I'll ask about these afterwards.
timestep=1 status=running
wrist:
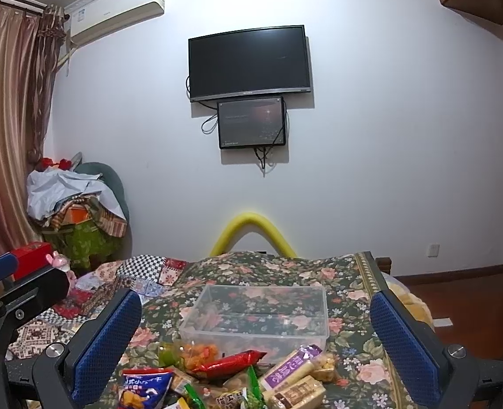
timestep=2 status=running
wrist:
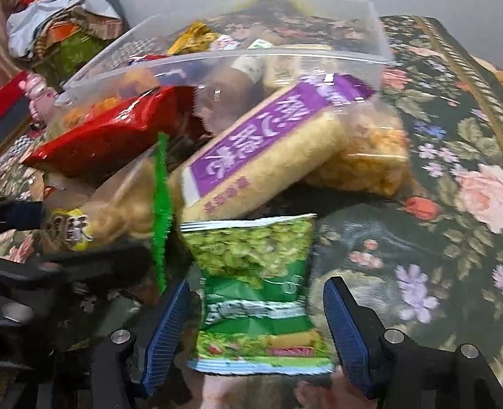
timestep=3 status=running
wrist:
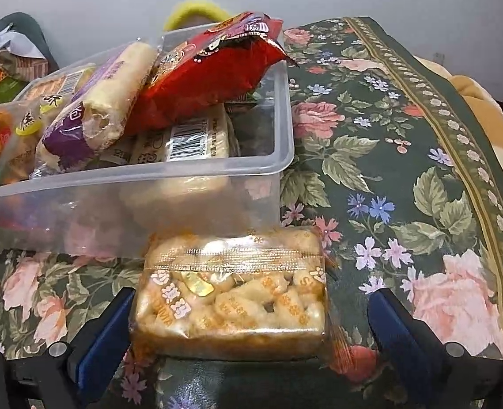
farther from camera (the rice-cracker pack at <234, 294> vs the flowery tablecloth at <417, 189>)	flowery tablecloth
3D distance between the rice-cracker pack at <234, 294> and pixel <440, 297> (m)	0.09
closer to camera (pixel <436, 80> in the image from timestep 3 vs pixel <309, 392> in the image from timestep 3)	pixel <309, 392> in the image from timestep 3
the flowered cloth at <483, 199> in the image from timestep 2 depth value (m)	0.12
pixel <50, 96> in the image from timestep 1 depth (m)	1.70
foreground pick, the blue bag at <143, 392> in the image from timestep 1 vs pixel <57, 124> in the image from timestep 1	blue bag at <143, 392> in the image from timestep 1
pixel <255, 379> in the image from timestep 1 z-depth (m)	0.34
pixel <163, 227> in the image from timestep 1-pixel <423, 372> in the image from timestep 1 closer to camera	pixel <423, 372> in the image from timestep 1
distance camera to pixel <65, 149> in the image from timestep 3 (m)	0.09
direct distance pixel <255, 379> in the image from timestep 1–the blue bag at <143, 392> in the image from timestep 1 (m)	0.17
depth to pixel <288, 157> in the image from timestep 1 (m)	1.61
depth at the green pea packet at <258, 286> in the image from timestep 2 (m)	0.10
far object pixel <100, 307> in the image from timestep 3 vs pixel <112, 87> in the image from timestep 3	pixel <100, 307> in the image from timestep 3
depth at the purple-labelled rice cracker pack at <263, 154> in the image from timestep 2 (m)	0.11
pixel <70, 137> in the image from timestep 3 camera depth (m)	0.09
